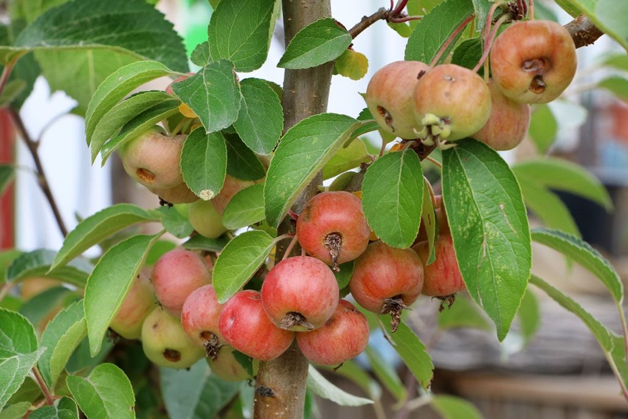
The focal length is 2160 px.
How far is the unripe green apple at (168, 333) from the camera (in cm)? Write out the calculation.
Edges: (147, 315), (189, 368)
True span ≈ 3.1 cm
Span in the image = √((189 - 147)² + (368 - 315)²) = 68 px
Depth = focal length · true span / span in the image = 2160 · 3.1 / 68 = 98.5 cm
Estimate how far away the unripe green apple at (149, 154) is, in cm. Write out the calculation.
Edges: (120, 157), (180, 157)
True span ≈ 2.6 cm
Span in the image = 180 - 120 = 60 px
Depth = focal length · true span / span in the image = 2160 · 2.6 / 60 = 93.6 cm
